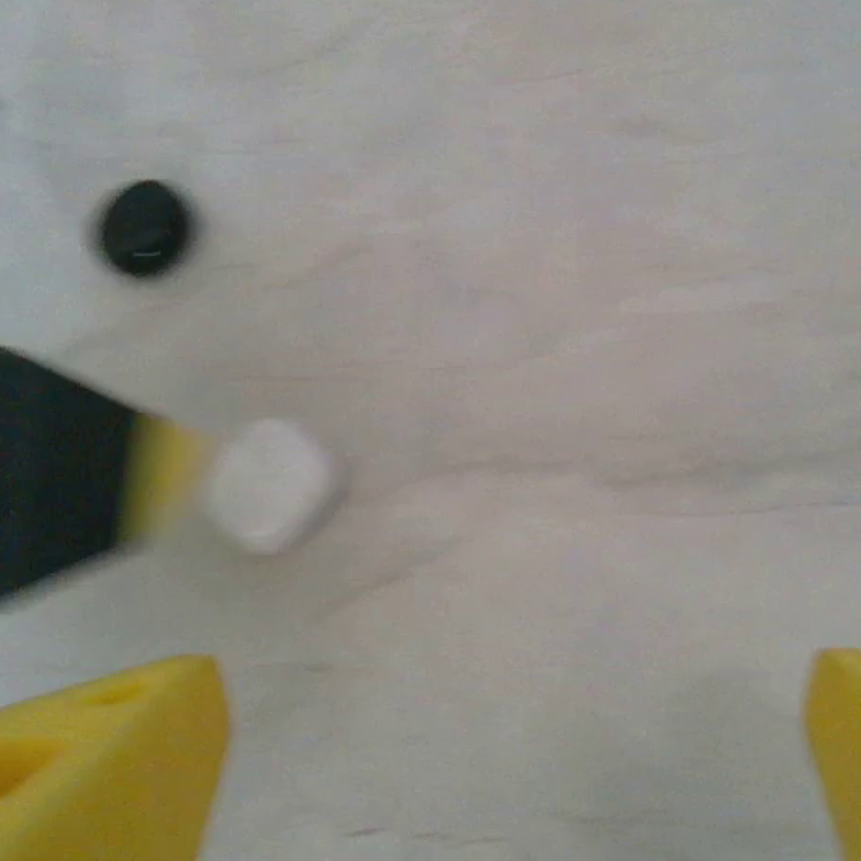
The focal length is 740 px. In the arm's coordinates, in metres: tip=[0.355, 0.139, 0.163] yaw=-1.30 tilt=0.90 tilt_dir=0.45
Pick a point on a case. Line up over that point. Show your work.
Case: at (266, 484)
Going straight down, the gripper lands at: (624, 721)
Offset right in the image ≈ -0.133 m
Offset up in the image ≈ 0.088 m
Image right, in the arm's axes = (cos(yaw), sin(yaw)) = (cos(-1.30), sin(-1.30)) = (0.267, -0.964)
Image up, in the arm's axes = (-sin(yaw), cos(yaw)) = (0.964, 0.267)
Move = offset right × image right + offset up × image up = -0.133 × (0.267, -0.964) + 0.088 × (0.964, 0.267) = (0.049, 0.152) m
New position = tip + move = (0.355, 0.139) + (0.049, 0.152) = (0.404, 0.291) m
Length of the move = √(0.049² + 0.152²) = 0.160 m
Lined up to begin with (within 0.02 m)? 0.160 ≥ 0.02, so no
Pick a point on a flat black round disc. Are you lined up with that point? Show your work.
Flat black round disc: at (144, 226)
Going straight down, the gripper lands at: (624, 721)
Offset right in the image ≈ -0.201 m
Offset up in the image ≈ 0.211 m
Image right, in the arm's axes = (cos(yaw), sin(yaw)) = (cos(-1.30), sin(-1.30)) = (0.267, -0.964)
Image up, in the arm's axes = (-sin(yaw), cos(yaw)) = (0.964, 0.267)
Move = offset right × image right + offset up × image up = -0.201 × (0.267, -0.964) + 0.211 × (0.964, 0.267) = (0.150, 0.250) m
New position = tip + move = (0.355, 0.139) + (0.150, 0.250) = (0.505, 0.389) m
Length of the move = √(0.150² + 0.250²) = 0.292 m
Lined up (within 0.02 m)? 0.292 ≥ 0.02, so no
